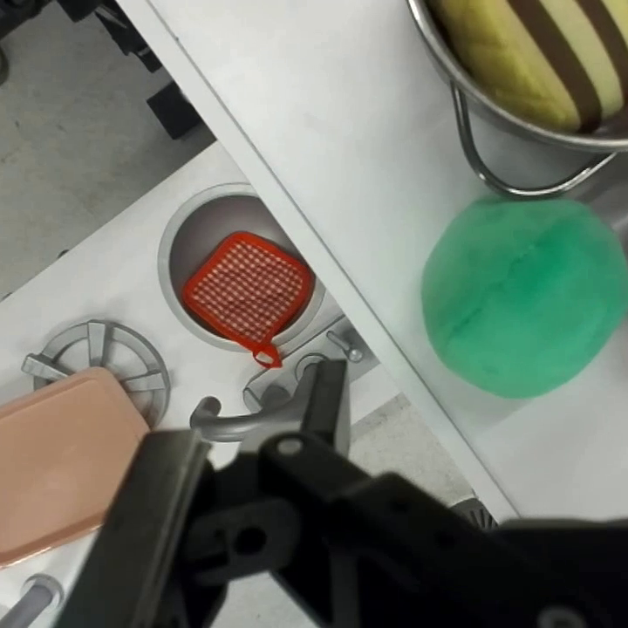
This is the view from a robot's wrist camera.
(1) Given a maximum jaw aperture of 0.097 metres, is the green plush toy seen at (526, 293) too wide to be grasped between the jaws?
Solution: No.
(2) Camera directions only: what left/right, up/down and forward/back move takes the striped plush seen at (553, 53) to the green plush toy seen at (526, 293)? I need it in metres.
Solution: 0.006 metres to the left, then 0.067 metres down, then 0.006 metres forward.
